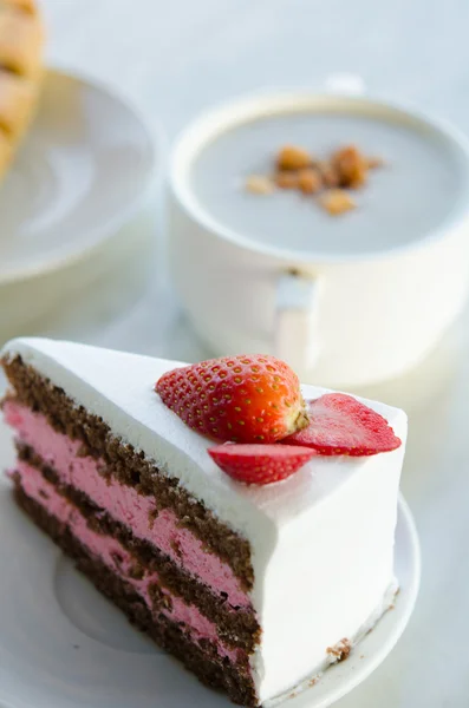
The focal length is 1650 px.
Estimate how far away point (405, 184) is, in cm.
48.9
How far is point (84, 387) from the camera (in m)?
0.42
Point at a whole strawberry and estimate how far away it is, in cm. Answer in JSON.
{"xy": [236, 398], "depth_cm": 37.9}
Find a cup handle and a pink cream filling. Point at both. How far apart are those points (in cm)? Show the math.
Cup handle: at (297, 320), depth ≈ 44.6 cm
Pink cream filling: at (124, 503), depth ≈ 42.5 cm
Difference in the image plane ≈ 6.6 cm
Depth difference = 44.6 − 42.5 = 2.1 cm
Total distance = √(difference in the image plane² + depth difference²) = √(6.6² + 2.1²) = 6.9 cm
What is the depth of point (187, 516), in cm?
39.8
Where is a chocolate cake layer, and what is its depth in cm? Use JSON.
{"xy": [158, 563], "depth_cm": 42.0}
